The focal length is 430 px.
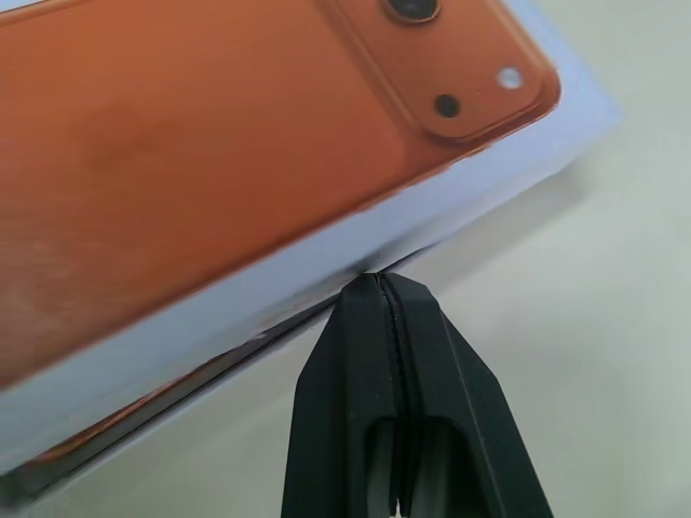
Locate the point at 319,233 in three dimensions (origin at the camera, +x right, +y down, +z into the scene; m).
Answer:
(-0.004, -0.005, 0.083)

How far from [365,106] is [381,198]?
0.02 meters

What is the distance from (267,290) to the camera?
0.08 metres

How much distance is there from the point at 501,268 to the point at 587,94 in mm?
52

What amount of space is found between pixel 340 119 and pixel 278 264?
33mm

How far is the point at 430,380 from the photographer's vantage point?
6.3 centimetres

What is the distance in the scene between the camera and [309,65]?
0.09 m

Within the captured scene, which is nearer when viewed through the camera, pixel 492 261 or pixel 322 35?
pixel 322 35

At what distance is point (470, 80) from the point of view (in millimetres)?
94

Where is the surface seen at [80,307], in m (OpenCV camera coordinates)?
(-0.046, 0.008, 0.074)

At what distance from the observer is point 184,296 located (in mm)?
77

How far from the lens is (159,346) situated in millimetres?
75

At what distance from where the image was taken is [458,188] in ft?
0.29

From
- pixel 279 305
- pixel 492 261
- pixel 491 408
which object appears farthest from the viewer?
pixel 492 261

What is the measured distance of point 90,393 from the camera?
0.237ft

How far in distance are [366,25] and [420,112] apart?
0.03 meters

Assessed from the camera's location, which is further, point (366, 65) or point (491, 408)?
point (366, 65)

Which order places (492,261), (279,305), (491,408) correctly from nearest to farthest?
(491,408), (279,305), (492,261)

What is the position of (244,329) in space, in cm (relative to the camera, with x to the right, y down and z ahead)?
(-1.9, 1.4, 8.5)

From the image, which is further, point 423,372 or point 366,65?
point 366,65

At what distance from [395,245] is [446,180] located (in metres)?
0.02

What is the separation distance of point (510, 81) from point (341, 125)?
41 millimetres

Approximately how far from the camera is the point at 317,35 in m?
0.09
